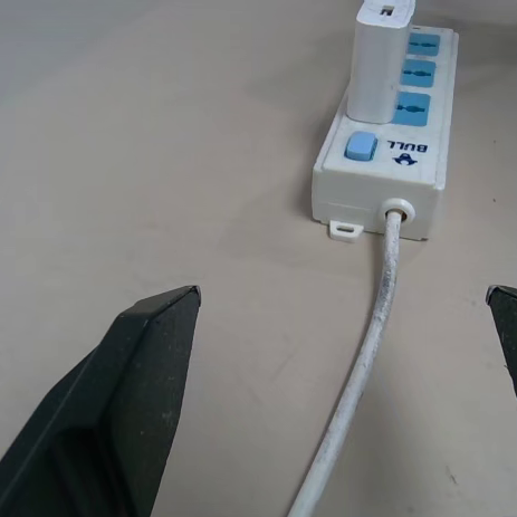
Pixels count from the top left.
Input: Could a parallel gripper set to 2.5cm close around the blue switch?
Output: yes
